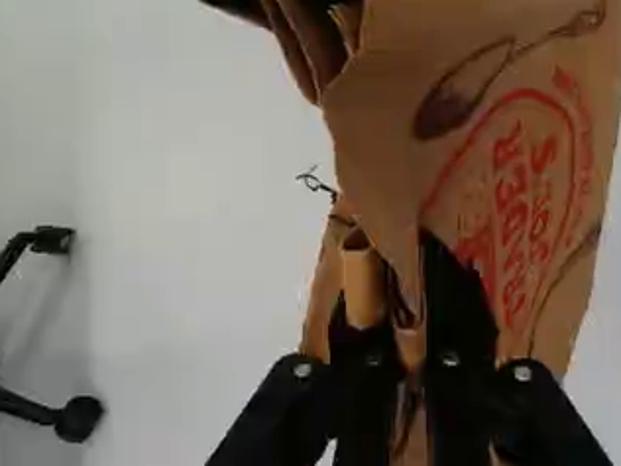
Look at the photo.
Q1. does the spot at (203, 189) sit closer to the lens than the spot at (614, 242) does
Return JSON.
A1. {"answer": false}

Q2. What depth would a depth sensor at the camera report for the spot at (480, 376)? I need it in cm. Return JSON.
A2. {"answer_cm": 13.0}

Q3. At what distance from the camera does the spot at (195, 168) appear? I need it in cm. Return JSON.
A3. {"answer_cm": 105.3}

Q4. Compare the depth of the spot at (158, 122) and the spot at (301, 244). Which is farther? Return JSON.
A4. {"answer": "spot at (158, 122)"}

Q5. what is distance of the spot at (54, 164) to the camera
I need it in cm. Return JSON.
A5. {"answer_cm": 127.3}

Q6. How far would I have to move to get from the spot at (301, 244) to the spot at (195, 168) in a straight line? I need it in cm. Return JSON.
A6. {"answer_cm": 30.8}

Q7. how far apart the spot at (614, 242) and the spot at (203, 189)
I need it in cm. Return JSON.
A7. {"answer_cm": 78.7}

